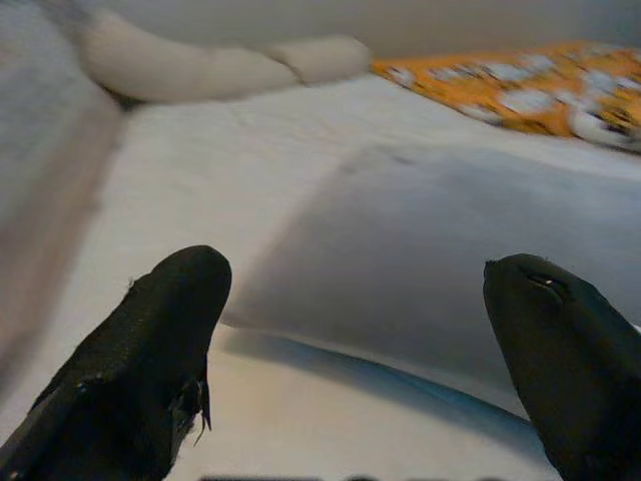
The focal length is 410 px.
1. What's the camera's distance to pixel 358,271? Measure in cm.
Approximately 26.4 cm.
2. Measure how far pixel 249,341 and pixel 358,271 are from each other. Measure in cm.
Approximately 12.7 cm.
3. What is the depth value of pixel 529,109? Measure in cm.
Approximately 83.8 cm.
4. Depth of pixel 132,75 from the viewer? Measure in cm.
Approximately 91.8 cm.
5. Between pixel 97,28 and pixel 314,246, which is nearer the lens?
Pixel 314,246.
